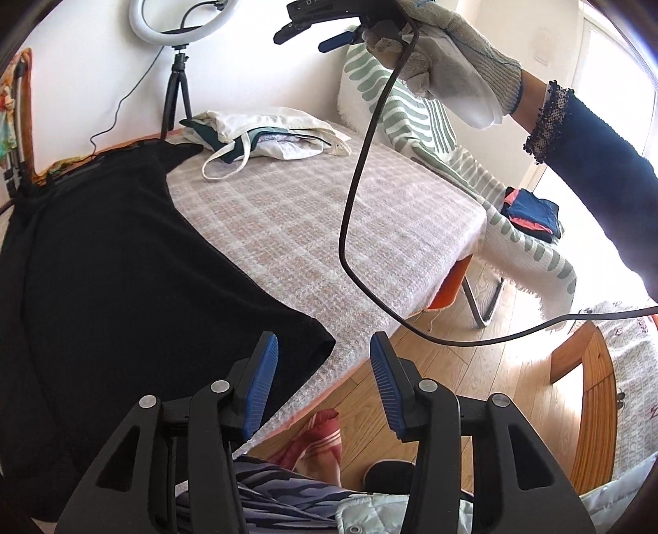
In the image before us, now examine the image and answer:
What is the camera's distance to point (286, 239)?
0.828 ft

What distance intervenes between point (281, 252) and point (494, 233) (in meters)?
0.574

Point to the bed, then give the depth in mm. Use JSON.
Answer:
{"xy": [312, 230], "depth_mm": 271}

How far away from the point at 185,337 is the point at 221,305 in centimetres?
3.6

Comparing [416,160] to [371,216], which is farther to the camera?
[416,160]

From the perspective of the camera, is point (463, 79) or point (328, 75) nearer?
point (463, 79)

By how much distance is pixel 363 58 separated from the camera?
606 millimetres

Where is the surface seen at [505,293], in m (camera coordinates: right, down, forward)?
(0.827, 0.097, 0.950)

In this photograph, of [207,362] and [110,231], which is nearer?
[207,362]

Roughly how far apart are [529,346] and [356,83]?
3.881 feet

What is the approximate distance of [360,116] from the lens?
70.3 cm

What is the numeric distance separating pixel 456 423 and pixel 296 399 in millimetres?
114

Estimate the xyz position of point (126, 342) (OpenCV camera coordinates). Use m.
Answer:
(-0.138, 0.049, 0.133)

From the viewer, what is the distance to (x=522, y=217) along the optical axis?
734mm

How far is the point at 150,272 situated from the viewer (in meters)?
0.173

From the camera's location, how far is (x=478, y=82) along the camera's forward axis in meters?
0.141

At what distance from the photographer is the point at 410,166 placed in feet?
1.805

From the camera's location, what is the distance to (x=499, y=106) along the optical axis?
15.0 centimetres
